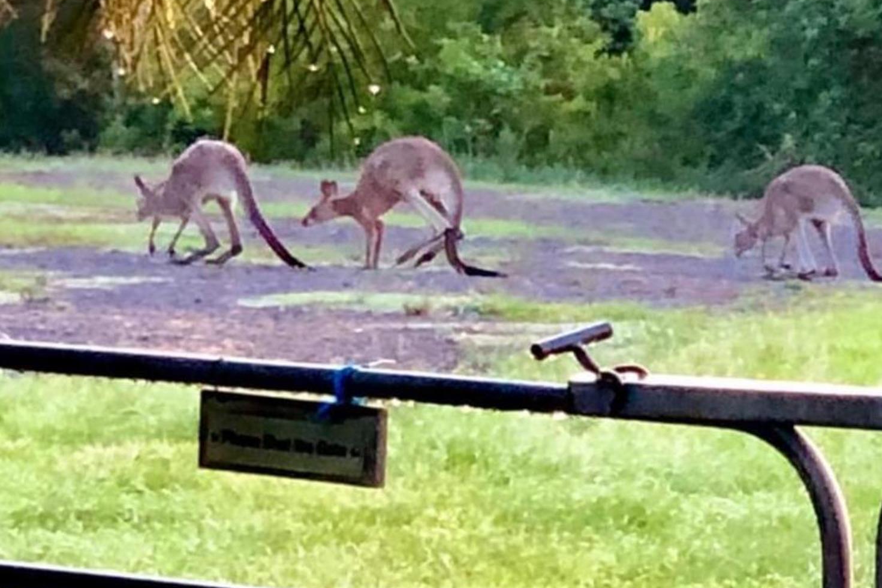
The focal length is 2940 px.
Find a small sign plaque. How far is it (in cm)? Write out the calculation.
Location: (294, 438)
Endpoints: (201, 426), (385, 450)
Apparent span = sqrt((385 - 201)**2 + (450 - 426)**2) = 186 px
Actual span ~ 22.2 cm
Depth = focal length * actual span / apparent span = 2940 * 22.2 / 186 = 350.9 cm
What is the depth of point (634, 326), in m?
4.804
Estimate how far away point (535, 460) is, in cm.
464.8
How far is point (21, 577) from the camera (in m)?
3.619
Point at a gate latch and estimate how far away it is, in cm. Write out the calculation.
Location: (581, 352)
Endpoints: (544, 337), (648, 373)
Apparent span = sqrt((648 - 544)**2 + (373 - 337)**2) = 110 px
Actual span ~ 12.9 cm
Depth = focal length * actual span / apparent span = 2940 * 12.9 / 110 = 344.8 cm
